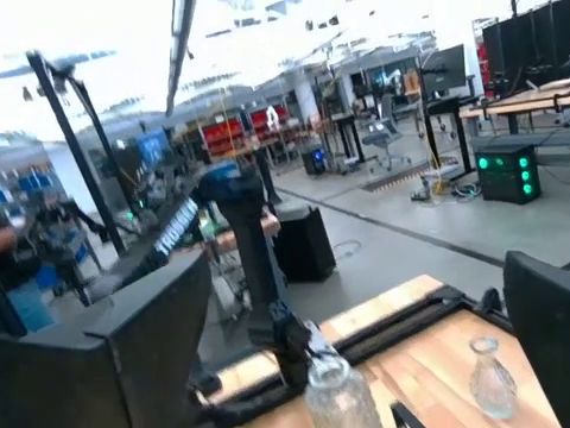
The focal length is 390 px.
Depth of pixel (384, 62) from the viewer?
As far as I can tell, pixel (384, 62) is 15.2 ft from the camera.
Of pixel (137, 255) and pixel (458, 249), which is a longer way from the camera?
In terms of distance to the camera, between pixel (137, 255) and pixel (458, 249) the larger belongs to pixel (458, 249).
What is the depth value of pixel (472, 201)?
The camera is separated from pixel (472, 201) by 11.2 ft.
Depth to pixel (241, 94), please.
Along the camera's viewing axis, pixel (241, 94) is 16.1 ft out.
